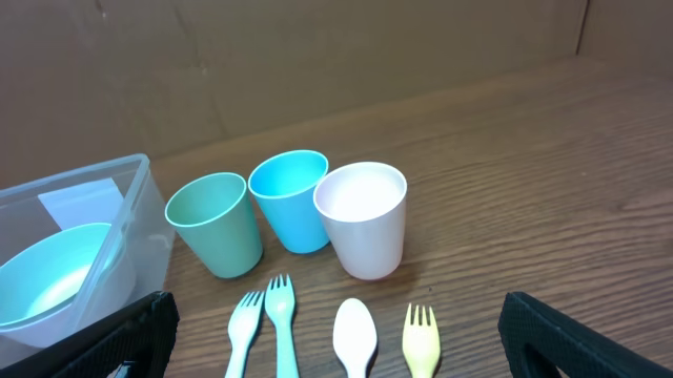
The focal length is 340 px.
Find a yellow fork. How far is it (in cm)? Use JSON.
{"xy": [422, 348], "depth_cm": 23.4}
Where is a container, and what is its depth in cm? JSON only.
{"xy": [101, 193], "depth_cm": 37.9}
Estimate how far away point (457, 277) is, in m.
0.29
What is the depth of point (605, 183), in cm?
34.7
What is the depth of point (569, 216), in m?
0.32
